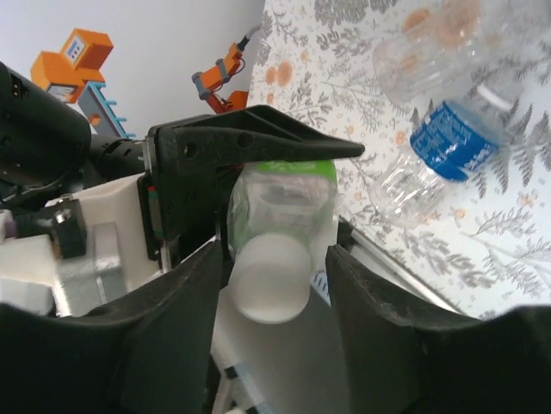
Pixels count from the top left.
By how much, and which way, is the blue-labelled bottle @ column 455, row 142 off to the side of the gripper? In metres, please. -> From here, 0.149 m to the right.
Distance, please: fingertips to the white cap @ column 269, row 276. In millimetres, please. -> It's 22 mm.
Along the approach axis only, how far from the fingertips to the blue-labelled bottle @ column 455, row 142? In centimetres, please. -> 14.0 cm ahead.
